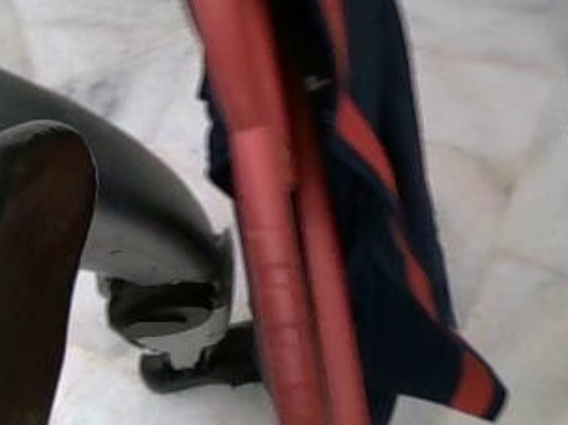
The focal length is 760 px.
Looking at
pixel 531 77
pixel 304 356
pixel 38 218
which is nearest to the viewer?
pixel 38 218

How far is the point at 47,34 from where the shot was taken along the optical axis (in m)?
1.03

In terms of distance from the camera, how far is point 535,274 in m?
0.79

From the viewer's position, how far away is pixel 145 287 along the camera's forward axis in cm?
47.8

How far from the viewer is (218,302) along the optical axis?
0.53 meters

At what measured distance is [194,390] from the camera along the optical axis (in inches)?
31.01

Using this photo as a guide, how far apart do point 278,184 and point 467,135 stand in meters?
0.74

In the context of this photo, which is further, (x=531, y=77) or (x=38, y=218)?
(x=531, y=77)

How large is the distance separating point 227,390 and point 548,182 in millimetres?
412

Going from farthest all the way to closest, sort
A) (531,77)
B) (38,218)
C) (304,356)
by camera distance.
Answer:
(531,77) > (304,356) > (38,218)

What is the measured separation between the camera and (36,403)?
79mm

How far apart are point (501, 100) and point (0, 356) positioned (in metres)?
0.85

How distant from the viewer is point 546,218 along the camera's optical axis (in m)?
0.81

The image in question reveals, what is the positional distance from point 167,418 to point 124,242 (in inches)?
16.88

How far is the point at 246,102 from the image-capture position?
0.12 metres

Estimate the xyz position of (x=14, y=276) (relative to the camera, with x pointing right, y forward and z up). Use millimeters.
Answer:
(-25, 70, -6)

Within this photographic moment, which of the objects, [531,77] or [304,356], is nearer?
[304,356]

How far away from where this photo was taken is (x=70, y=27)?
1.03 m

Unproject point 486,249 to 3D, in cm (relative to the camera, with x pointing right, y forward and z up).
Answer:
(21.2, 78.9, -3.9)

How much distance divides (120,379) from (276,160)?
0.72 m

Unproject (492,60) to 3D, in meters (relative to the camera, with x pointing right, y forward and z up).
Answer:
(0.247, 0.881, 0.179)

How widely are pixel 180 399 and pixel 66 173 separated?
2.404ft
